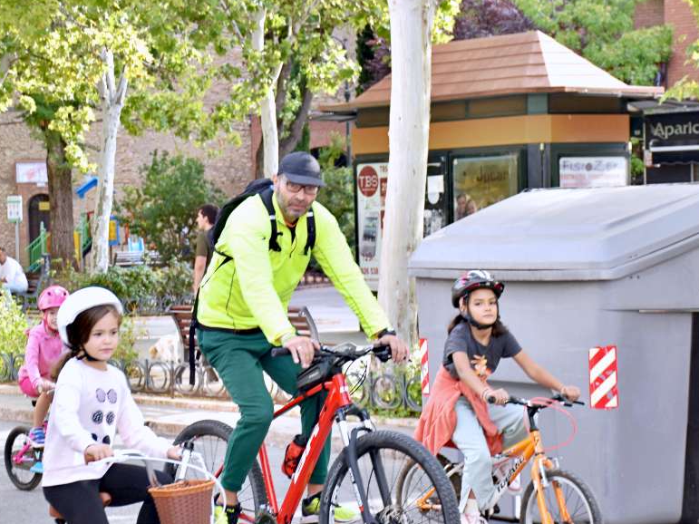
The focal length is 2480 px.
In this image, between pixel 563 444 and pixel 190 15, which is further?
pixel 190 15

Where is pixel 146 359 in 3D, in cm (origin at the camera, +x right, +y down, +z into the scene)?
(-195, 94, 2380)

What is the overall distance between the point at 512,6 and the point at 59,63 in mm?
33947

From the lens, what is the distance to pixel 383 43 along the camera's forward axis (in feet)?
212

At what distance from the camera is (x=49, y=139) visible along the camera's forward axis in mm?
60331

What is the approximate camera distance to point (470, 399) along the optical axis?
37.5ft

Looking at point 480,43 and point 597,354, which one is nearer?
point 597,354

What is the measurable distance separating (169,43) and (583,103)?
9.88m

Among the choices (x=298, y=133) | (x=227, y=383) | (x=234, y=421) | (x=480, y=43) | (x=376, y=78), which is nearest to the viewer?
(x=227, y=383)

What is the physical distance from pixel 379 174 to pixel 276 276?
23298 mm

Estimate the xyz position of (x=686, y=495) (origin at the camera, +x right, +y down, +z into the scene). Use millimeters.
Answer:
(1751, 1212, 12907)

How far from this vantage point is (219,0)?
40.2 metres

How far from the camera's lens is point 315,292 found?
59677mm

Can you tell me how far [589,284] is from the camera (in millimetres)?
12519

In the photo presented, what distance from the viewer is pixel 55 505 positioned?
8.10 meters

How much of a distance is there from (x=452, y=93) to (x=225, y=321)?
22.6m

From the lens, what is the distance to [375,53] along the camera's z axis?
74347 millimetres

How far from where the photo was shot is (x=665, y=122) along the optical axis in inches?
2590

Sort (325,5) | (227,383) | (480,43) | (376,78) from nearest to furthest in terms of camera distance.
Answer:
(227,383), (480,43), (325,5), (376,78)

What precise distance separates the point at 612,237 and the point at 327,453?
2.90 metres

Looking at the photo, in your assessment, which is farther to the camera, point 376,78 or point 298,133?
point 376,78

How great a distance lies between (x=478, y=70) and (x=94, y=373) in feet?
84.2

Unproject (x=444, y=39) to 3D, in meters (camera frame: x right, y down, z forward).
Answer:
(1.43, -3.35, 37.35)
